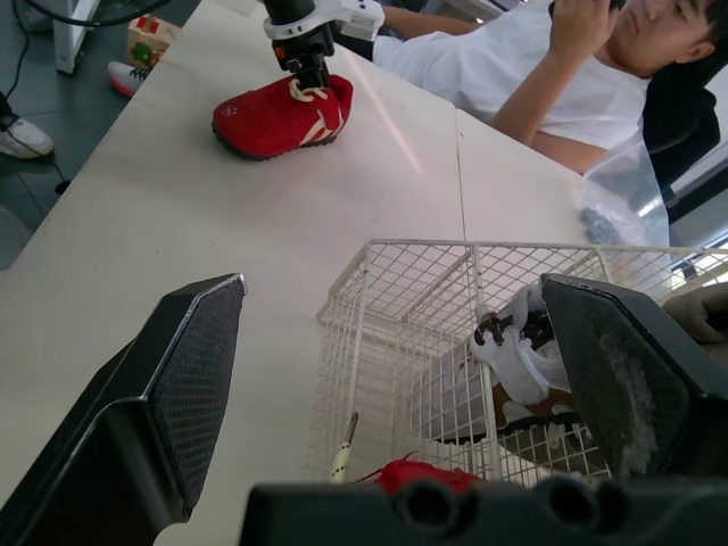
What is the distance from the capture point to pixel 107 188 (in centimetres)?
35.1

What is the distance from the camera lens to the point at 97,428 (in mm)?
56

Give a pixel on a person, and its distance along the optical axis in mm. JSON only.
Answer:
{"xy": [546, 80], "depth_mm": 771}

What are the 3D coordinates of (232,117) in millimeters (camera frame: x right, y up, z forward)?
(-120, 138, 405)

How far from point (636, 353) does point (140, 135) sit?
423mm

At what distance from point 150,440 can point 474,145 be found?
0.66 m

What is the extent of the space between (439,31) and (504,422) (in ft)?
3.38

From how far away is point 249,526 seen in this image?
44 millimetres

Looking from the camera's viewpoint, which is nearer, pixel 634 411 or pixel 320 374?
pixel 634 411

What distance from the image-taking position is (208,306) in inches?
3.14

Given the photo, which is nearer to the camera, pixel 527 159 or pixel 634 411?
pixel 634 411

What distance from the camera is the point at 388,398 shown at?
14.15 inches

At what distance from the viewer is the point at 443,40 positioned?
952 mm

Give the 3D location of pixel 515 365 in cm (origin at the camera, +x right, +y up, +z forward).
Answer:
(7.4, -4.7, 21.5)

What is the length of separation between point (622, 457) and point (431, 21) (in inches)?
46.13

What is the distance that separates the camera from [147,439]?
6.1 cm

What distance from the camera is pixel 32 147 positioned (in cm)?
114.8
